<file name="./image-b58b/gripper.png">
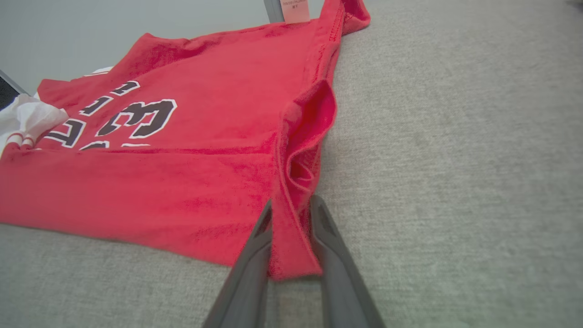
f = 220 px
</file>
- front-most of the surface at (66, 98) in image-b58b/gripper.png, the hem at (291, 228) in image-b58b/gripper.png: The hem at (291, 228) in image-b58b/gripper.png
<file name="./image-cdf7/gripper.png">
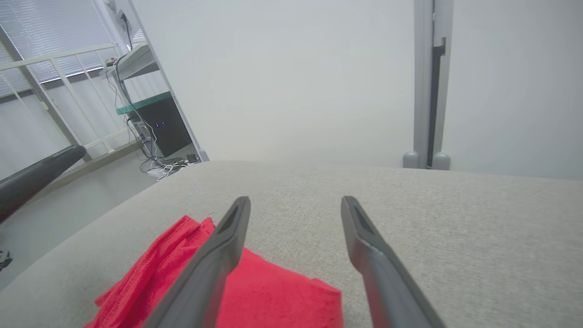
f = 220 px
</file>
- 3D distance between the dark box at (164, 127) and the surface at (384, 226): 231.8 centimetres
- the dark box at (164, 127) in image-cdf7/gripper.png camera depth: 209.2 centimetres
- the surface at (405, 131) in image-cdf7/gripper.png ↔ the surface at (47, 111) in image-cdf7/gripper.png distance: 304.1 centimetres
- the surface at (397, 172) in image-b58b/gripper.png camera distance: 9.8 centimetres
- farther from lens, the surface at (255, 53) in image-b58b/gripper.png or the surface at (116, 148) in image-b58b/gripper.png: The surface at (255, 53) in image-b58b/gripper.png
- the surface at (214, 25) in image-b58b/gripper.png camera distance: 60.7 centimetres
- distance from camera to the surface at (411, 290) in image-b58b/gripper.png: 7.4 centimetres
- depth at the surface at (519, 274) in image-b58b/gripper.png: 6.8 centimetres
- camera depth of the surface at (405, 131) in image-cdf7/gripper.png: 61.2 centimetres
